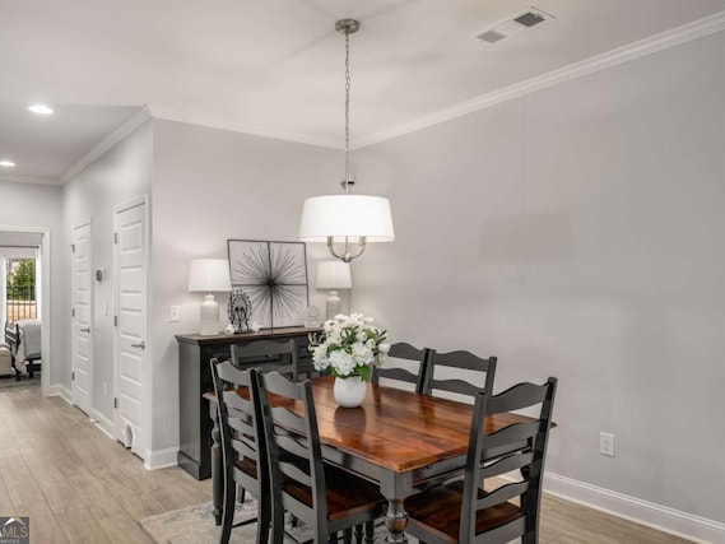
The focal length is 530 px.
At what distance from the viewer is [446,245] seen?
4157 millimetres

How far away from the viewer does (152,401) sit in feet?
12.8

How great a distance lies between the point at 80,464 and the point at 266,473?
98.8 inches

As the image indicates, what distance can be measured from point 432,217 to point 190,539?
9.12 feet

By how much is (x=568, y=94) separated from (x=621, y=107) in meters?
0.36

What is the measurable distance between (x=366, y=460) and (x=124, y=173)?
364 cm

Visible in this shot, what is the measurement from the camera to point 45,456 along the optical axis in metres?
4.18

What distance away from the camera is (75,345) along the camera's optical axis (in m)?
6.04

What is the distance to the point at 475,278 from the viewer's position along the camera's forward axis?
391 cm

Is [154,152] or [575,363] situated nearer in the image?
[575,363]

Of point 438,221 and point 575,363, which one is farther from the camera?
point 438,221

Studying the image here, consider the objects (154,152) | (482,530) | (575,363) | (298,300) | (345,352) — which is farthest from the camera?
(298,300)

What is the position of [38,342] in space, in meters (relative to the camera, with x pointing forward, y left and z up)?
(7.55, 4.61, -1.00)

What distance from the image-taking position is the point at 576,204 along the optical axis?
3.31 meters

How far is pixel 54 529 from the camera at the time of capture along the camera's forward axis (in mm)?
2939

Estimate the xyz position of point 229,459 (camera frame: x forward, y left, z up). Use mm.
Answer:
(2564, 638, -901)

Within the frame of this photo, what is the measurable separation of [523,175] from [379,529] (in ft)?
7.82

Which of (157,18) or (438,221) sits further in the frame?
(438,221)

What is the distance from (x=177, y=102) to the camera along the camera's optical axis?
3819 millimetres

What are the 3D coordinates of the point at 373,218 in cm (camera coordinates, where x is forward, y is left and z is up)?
(248, -5, 25)

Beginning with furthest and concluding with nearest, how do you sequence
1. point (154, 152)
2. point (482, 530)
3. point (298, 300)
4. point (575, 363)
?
point (298, 300), point (154, 152), point (575, 363), point (482, 530)

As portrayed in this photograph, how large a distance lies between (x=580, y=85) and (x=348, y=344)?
2221 millimetres

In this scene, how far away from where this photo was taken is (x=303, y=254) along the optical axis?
481cm
